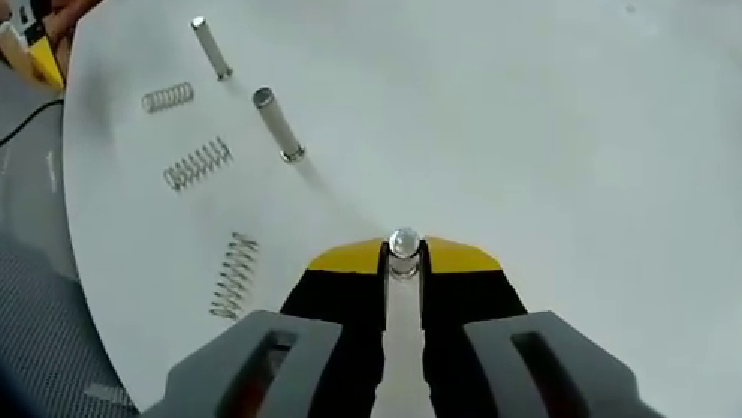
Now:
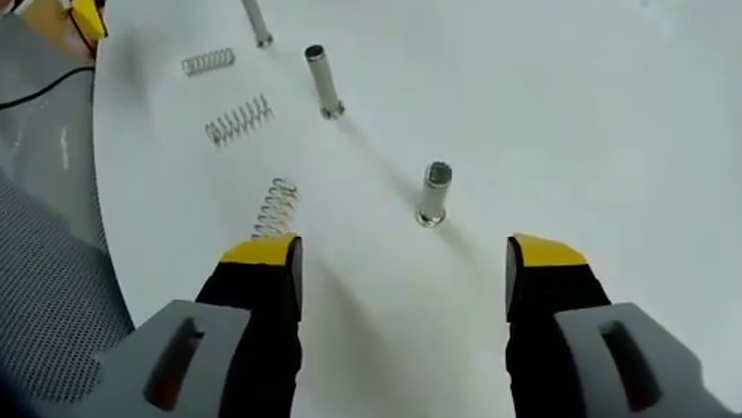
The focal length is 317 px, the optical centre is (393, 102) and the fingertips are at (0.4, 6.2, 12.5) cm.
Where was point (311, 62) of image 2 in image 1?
[261, 107]
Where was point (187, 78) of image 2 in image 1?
[148, 115]
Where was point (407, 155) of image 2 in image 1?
[372, 191]
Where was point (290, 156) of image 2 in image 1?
[250, 205]
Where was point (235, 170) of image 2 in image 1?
[196, 220]
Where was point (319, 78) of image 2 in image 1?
[271, 123]
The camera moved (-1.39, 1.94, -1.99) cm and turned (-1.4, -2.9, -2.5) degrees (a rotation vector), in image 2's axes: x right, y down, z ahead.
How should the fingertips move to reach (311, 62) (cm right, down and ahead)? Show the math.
Same point in image 1: (261, 107)
Lens distortion: small
With the camera's turn undone = (261, 107) rotated by (1.4, 2.9, 2.5) degrees = (280, 94)
Parallax in y = 94 − 62 = 32 px
Pixels from centre = 94 − 102 = -8 px
Depth = (focal length × move down − pixels from centre × move ahead) / parallax = (317 × 1.94 − (-8) × (-1.99)) / 32 = (614.98 − 15.92) / 32 = 599.06 / 32 = 18.7 cm
Right of the camera ≈ -5.0 cm
Down from the camera ≈ -2.4 cm
Offset = (right, down, depth) − fingertips = (-5.0, -2.4, 18.7) − (0.4, 6.2, 12.5) = (-5.4, -8.6, 6.2) cm
Between the fingers? no
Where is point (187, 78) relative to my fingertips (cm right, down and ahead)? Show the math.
Same point in image 1: (148, 115)
Lens distortion: too large to triangulate
Depth ≈ 25.0 cm
Right of the camera ≈ -19.2 cm
Down from the camera ≈ -2.2 cm
Offset = (right, down, depth) − fingertips = (-19.2, -2.2, 25.0) − (0.4, 6.2, 12.5) = (-19.6, -8.4, 12.5) cm
Between the fingers? no
